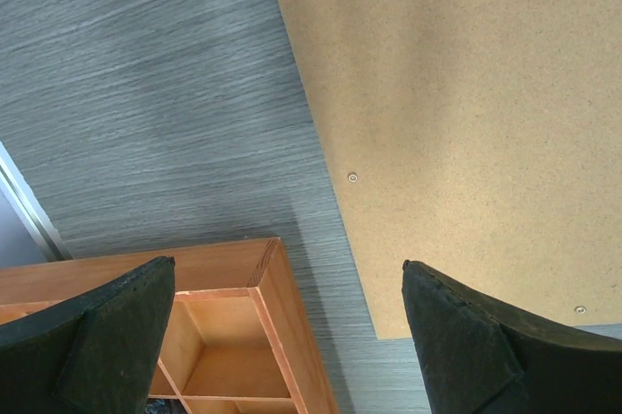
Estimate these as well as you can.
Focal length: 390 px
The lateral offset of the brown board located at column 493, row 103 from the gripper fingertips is 9 centimetres right.
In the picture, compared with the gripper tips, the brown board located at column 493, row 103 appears higher.
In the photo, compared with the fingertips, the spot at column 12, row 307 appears lower.
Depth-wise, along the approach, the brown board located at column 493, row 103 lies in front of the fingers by 7 centimetres.
